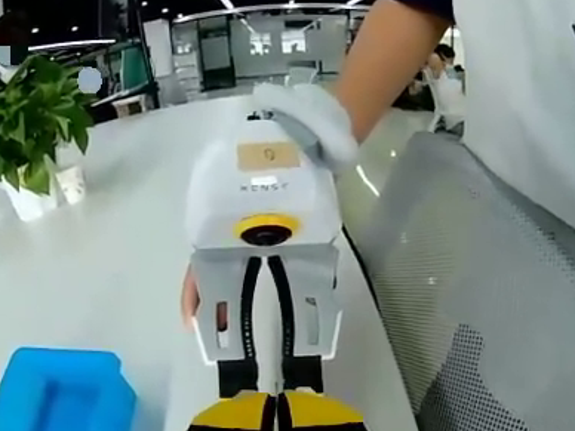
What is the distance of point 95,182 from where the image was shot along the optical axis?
66.3cm

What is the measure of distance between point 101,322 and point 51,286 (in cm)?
13.5

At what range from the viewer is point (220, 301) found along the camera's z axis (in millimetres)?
166

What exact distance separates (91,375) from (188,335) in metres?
0.10

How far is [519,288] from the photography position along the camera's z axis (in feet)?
0.61

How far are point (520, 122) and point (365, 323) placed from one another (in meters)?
0.22

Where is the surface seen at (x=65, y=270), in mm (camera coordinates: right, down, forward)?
(-320, 70, 365)

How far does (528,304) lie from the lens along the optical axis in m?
0.18

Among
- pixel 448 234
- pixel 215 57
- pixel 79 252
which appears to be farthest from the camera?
pixel 215 57

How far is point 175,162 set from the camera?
0.71 m

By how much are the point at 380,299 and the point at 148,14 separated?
638.8 cm

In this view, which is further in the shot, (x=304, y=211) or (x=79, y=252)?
(x=79, y=252)

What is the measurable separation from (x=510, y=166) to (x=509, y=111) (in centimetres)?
4.5

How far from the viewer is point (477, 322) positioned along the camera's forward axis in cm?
20.9

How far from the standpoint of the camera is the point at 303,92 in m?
0.14

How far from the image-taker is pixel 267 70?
5479mm

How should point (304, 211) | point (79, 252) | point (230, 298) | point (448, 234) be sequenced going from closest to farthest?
point (304, 211), point (230, 298), point (448, 234), point (79, 252)

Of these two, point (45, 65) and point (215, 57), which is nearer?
point (45, 65)

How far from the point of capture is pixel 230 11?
485.6 centimetres

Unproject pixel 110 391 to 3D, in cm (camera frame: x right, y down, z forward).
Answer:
(-12.6, 12.2, 17.0)

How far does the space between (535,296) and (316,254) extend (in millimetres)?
172

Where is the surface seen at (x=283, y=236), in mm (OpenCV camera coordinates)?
(-2, 9, 137)

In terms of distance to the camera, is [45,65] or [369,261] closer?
[369,261]
